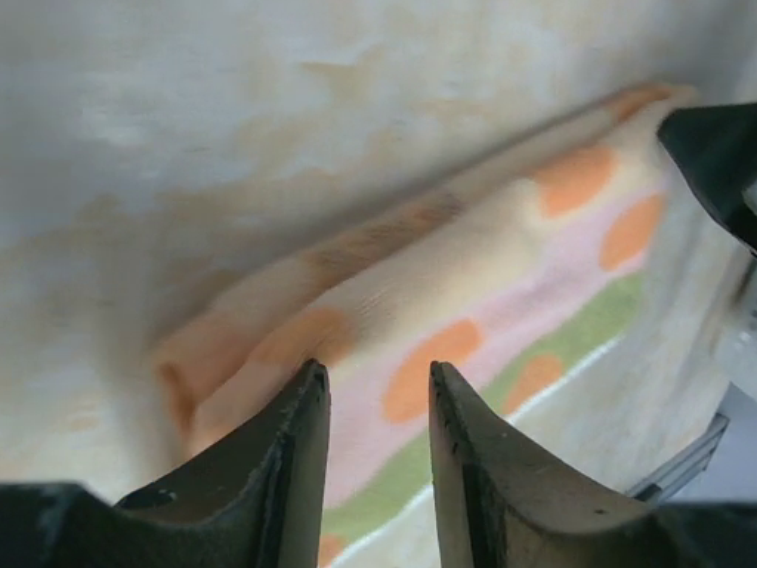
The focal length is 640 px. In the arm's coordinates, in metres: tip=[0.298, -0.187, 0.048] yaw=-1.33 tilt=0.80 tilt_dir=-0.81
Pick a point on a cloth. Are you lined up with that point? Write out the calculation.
Cloth: pixel (482, 281)
Spot straight below the gripper: (313, 335)
Gap right in the picture ≈ 0.066 m
Gap up in the picture ≈ -0.006 m (measured in the arm's xy plane; from this camera angle, the point appears above the landing spot)
Picture right, in the arm's axes = (cos(yaw), sin(yaw)) = (cos(-1.33), sin(-1.33)) = (0.238, -0.971)
Picture up, in the arm's axes = (-sin(yaw), cos(yaw)) = (0.971, 0.238)
Move = gap right · picture right + gap up · picture up = 0.066 · (0.238, -0.971) + (-0.006) · (0.971, 0.238) = (0.010, -0.066) m
Goal = tip + move = (0.298, -0.187) + (0.010, -0.066) = (0.308, -0.253) m
Length of the move = √(0.010² + (-0.066)²) = 0.067 m
Lined up (within 0.02 m)? 0.067 ≥ 0.02, so no
